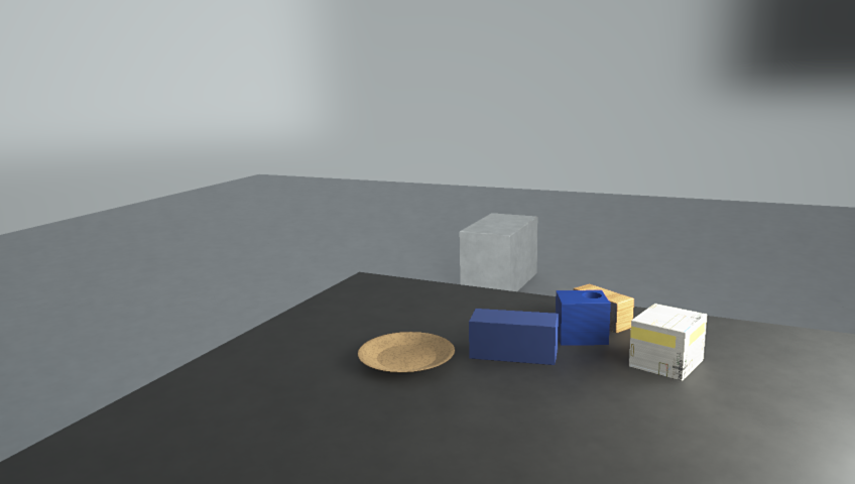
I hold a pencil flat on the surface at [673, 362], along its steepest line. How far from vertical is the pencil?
0 degrees.

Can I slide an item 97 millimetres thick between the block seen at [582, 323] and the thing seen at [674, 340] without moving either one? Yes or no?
No.

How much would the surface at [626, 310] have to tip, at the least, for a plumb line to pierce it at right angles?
90 degrees.

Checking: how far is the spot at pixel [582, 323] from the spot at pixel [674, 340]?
158 millimetres.

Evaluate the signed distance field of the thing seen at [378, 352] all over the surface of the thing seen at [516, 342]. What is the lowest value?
22 millimetres.

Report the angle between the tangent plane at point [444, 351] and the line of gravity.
67 degrees.

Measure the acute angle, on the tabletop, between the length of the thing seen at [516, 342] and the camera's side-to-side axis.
14 degrees.

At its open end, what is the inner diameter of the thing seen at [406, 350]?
139 millimetres.

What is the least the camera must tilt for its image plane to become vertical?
15 degrees.

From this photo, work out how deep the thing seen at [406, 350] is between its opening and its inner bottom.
10 millimetres.

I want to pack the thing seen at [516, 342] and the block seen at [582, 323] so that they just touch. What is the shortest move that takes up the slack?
20 millimetres.

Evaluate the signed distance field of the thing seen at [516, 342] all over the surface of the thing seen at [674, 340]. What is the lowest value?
106 millimetres.

